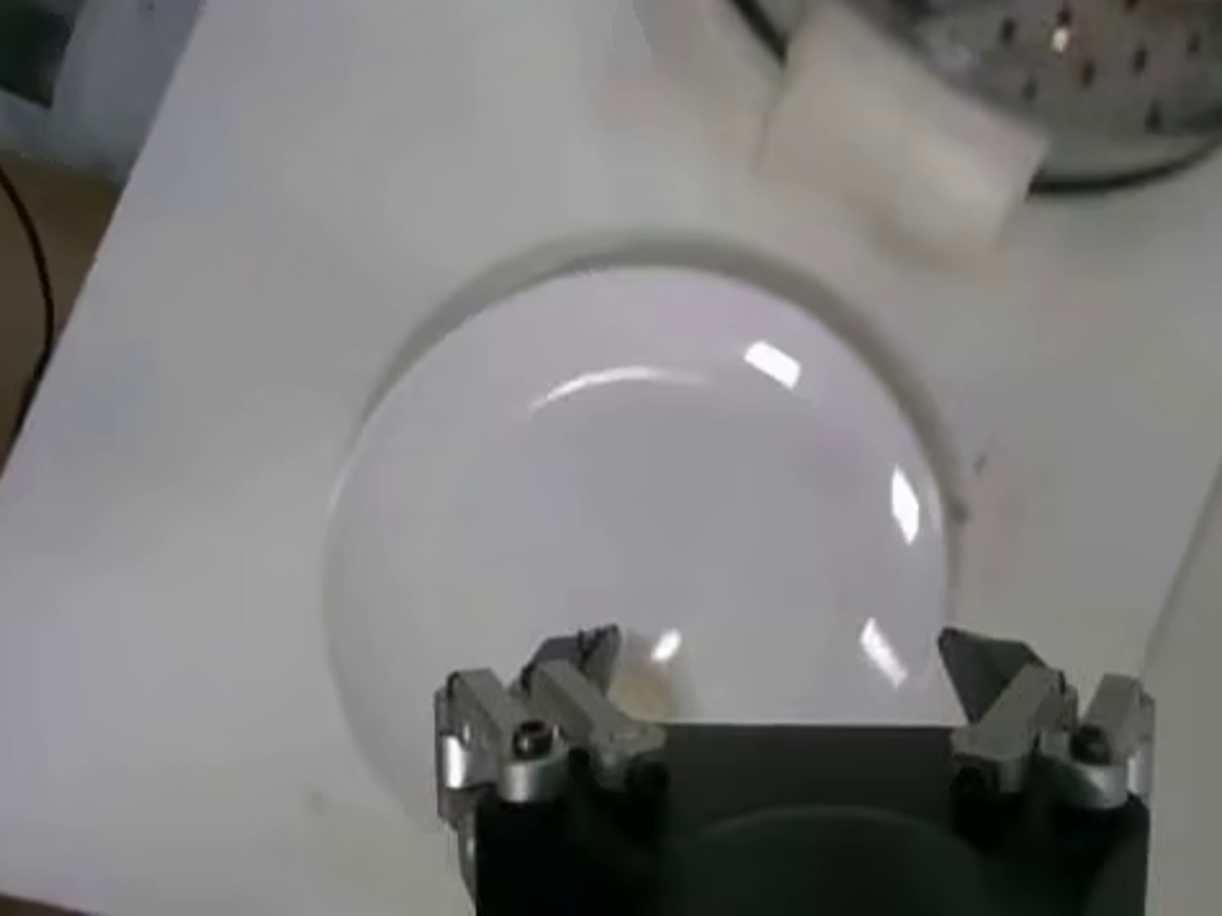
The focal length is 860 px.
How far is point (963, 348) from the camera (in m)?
0.485
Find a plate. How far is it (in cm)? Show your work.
Pixel: (644, 536)
Opposite edges: (327, 557), (931, 473)
Span in the image = √((931 - 327)² + (557 - 473)²) = 610 px
Real span ≈ 31.8 cm
Depth = focal length · real span / span in the image = 860 · 31.8 / 610 = 44.8 cm
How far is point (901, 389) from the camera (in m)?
0.479
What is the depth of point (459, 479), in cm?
42.7
